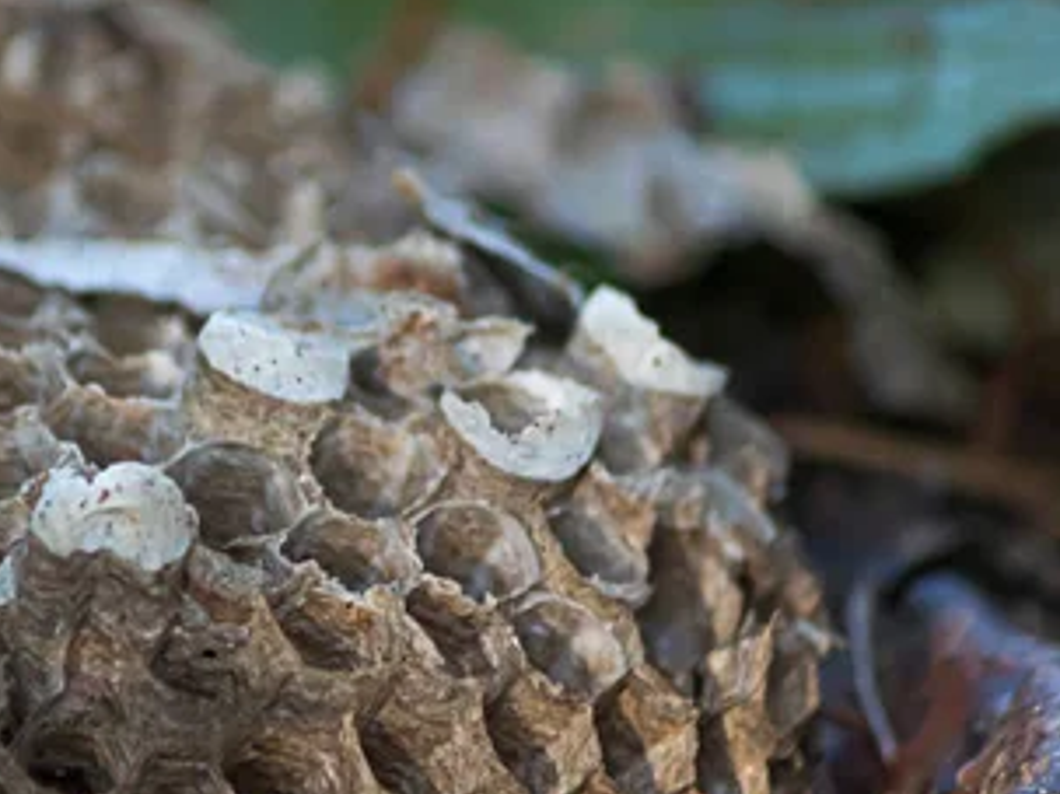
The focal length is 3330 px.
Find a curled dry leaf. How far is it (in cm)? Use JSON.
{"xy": [659, 197], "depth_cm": 16.2}
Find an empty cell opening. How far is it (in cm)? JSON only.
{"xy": [236, 491], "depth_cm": 12.0}
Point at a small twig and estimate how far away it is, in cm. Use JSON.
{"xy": [869, 666], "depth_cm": 13.6}
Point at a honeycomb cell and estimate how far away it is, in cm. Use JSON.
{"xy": [376, 466], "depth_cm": 12.1}
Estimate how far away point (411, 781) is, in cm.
11.7
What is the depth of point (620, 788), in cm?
11.9
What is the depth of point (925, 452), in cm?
16.3
